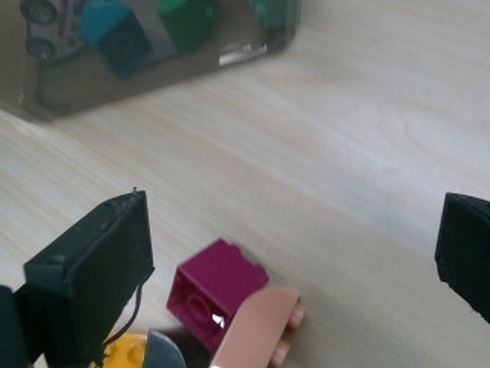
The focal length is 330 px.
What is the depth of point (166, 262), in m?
0.175
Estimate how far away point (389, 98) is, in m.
0.193
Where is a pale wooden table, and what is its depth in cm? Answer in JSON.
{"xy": [366, 154], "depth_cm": 18.3}
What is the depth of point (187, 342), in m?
0.140
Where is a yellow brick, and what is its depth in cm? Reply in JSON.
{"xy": [129, 350], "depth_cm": 14.2}
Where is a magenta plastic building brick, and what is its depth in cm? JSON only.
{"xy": [218, 292], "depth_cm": 13.7}
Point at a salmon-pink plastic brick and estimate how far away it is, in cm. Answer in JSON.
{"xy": [261, 335], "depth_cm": 12.7}
